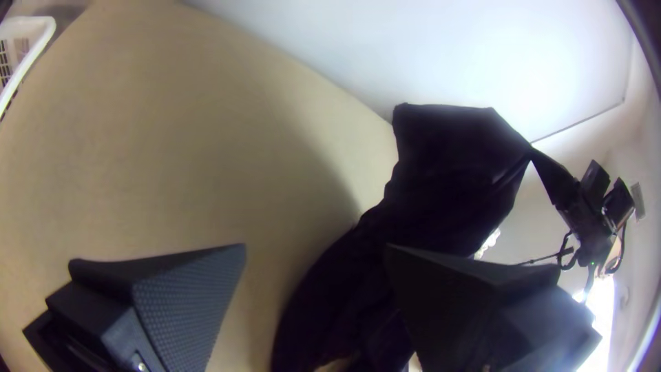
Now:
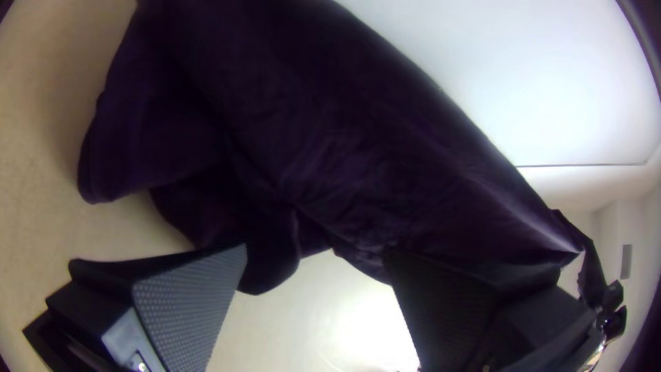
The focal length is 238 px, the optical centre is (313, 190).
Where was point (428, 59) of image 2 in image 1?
[397, 89]
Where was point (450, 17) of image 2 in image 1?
[403, 52]
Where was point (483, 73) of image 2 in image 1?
[443, 86]
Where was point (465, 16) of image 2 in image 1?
[414, 47]
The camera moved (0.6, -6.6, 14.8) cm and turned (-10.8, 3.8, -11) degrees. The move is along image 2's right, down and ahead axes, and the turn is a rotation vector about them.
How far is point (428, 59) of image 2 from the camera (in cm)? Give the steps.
In image 1: (397, 89)
Lens distortion: too large to triangulate
Depth ~ 46.6 cm
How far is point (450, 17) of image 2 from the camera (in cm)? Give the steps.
In image 1: (403, 52)
Lens distortion: too large to triangulate
Depth ~ 32.4 cm
